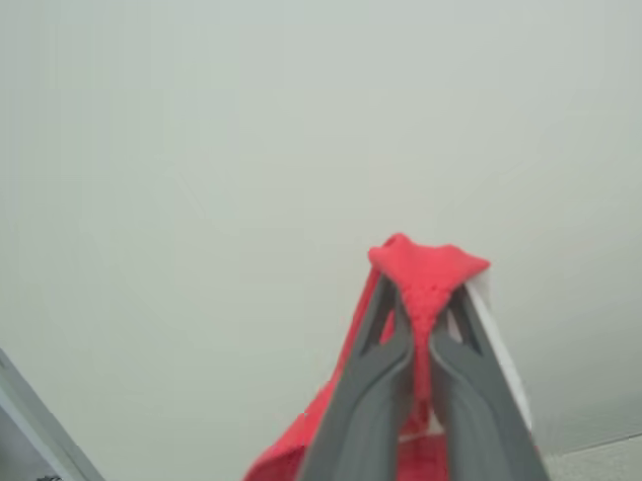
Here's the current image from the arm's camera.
The distance from the camera to pixel (636, 363) is 588 millimeters.
In camera coordinates, pixel (570, 367) has a depth of 609 millimeters.
Of pixel (198, 457) and pixel (418, 49), the more remote from the camera is pixel (198, 457).
Compared with pixel (258, 102), pixel (49, 433) is farther from the lens by 255 millimeters.
The camera is separated from pixel (381, 163) by 549 millimeters.
